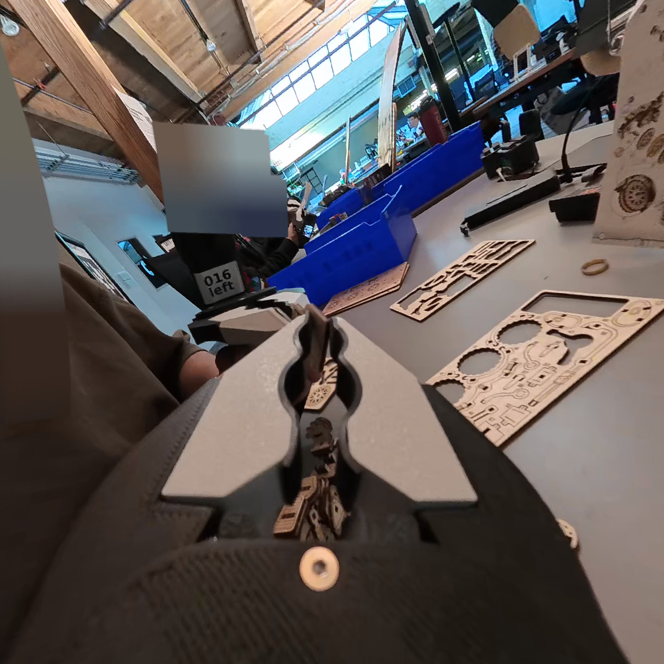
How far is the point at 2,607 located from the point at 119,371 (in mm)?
185

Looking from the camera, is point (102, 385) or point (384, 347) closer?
point (102, 385)

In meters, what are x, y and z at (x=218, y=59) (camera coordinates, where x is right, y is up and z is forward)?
(-1.752, 4.147, 5.075)

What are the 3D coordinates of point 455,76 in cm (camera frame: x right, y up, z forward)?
(167.6, 347.0, 463.4)

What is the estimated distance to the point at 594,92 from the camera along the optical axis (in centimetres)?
202.7

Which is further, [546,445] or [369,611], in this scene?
[546,445]

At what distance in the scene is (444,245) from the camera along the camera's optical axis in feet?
1.844

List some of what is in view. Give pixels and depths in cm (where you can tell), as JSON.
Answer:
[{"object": "punched-out wooden sheet", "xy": [540, 361], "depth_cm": 23.1}, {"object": "ring", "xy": [595, 266]}]

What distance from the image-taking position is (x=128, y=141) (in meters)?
1.777

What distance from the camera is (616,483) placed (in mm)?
149

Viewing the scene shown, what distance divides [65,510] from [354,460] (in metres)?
0.249

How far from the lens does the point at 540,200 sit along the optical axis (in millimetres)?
487

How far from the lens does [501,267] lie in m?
0.382

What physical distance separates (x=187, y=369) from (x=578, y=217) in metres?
0.489

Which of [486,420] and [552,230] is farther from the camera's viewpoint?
[552,230]

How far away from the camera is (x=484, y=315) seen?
1.052ft

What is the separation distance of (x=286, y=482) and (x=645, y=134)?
13.61 inches

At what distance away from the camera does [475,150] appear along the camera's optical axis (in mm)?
880
